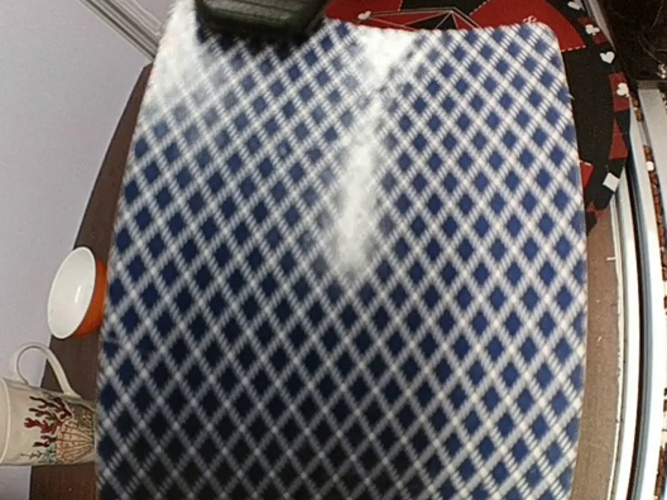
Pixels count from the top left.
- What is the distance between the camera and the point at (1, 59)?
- roughly 47.5 cm
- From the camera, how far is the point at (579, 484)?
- roughly 21.5 cm
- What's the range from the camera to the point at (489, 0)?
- roughly 39.1 cm
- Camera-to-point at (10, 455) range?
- roughly 29.4 cm
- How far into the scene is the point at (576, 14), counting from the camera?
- roughly 33.7 cm
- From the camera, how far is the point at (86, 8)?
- roughly 60.1 cm
